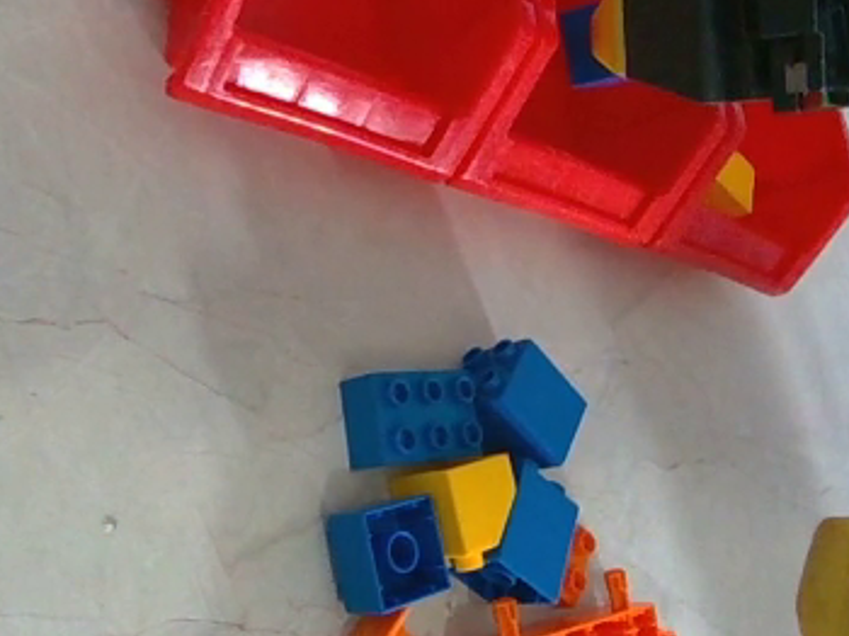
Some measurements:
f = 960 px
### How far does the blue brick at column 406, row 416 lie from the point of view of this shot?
Its depth is about 13.2 in.

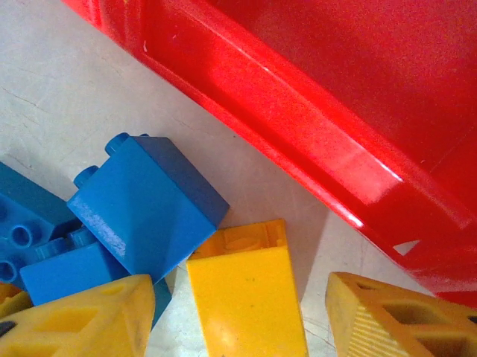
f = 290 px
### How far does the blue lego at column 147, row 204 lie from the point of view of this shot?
Its depth is about 3.5 in.

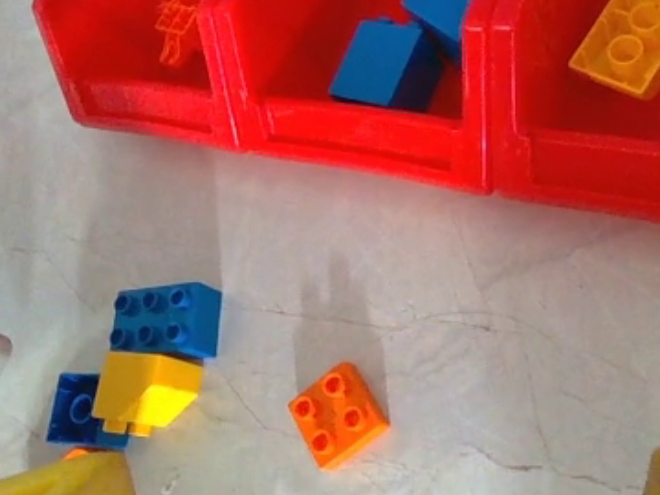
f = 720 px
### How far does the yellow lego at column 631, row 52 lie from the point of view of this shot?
Its depth is about 11.0 in.

